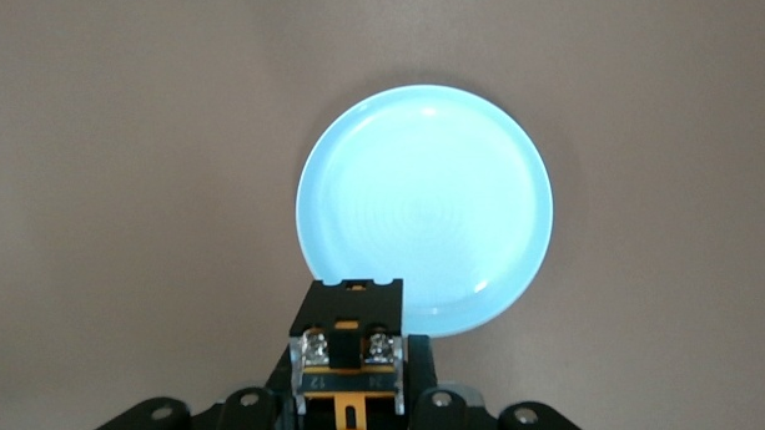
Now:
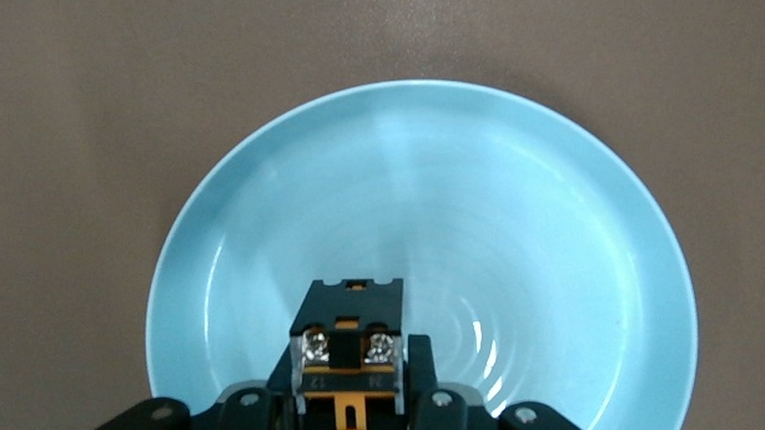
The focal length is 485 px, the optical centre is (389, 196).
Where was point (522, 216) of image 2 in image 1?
[468, 144]
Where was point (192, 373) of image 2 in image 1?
[316, 231]
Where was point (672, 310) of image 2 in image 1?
[540, 182]
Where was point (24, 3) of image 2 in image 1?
[230, 61]
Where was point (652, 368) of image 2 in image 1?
[536, 213]
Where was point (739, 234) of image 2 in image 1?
[577, 147]
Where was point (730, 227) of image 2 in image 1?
[572, 143]
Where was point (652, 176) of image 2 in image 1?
[530, 121]
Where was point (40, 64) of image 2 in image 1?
[237, 89]
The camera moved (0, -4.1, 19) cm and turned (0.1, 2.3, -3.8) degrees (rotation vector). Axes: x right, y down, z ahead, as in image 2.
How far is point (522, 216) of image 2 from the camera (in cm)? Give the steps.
Match in image 1: (468, 144)
Lens distortion: small
With the camera's turn undone = (468, 144) rotated by (-0.1, -2.3, 3.8) degrees = (451, 150)
Parallax in x = 451 - 522 = -71 px
Pixels from centre = 451 - 389 = 62 px
Depth = (focal length · move right - pixels from centre · move ahead) / parallax = (485 · 0 - 62 · 19) / (-71) = (0 - 1178) / (-71) = -1178 / (-71) = 16.6 cm
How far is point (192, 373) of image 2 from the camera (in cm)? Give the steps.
Match in image 1: (316, 231)
Lens distortion: small
With the camera's turn undone = (316, 231) rotated by (-0.1, -2.3, 3.8) degrees = (294, 226)
Parallax in y = 226 - 373 = -147 px
Pixels from centre = 226 - 196 = 30 px
Depth = (focal length · move down - pixels from centre · move ahead) / parallax = (485 · (-4.1) - 30 · 19) / (-147) = (-1988.5 - 570) / (-147) = -2558.5 / (-147) = 17.4 cm
